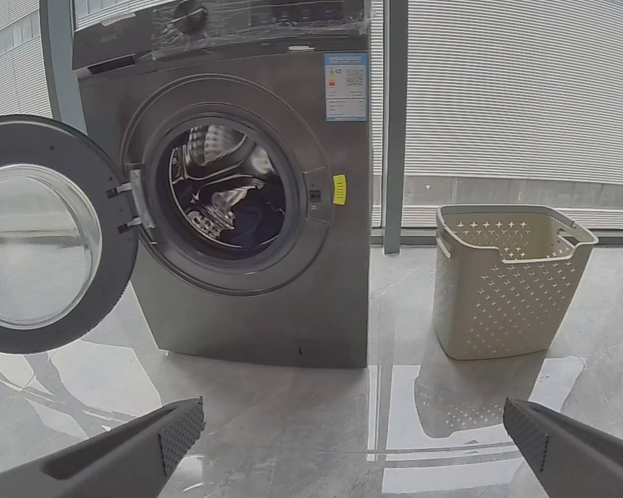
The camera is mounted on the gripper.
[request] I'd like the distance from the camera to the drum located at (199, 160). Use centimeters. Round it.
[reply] 63cm
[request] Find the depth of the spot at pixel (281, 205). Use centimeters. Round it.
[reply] 67cm
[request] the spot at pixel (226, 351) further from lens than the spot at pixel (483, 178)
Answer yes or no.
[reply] no
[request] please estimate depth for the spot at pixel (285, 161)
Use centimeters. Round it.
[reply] 56cm
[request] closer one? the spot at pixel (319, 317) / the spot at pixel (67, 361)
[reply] the spot at pixel (319, 317)
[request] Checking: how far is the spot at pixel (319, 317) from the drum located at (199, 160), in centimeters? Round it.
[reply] 42cm
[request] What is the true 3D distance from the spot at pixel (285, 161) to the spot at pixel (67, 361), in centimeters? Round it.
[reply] 92cm
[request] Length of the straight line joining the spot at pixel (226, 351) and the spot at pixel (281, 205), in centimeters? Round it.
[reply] 42cm
